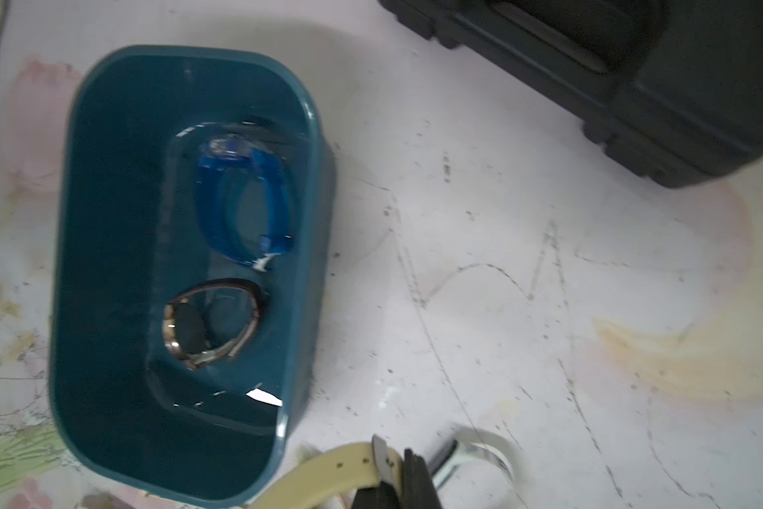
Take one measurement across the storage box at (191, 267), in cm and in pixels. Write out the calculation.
Real size ≈ 24.3 cm
Opposite edges: (172, 499), (210, 49)
Apparent size = sqrt((210 - 172)^2 + (499 - 49)^2) = 452 px
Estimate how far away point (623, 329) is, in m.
0.21
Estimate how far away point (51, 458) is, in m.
0.30
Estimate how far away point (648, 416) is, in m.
0.21
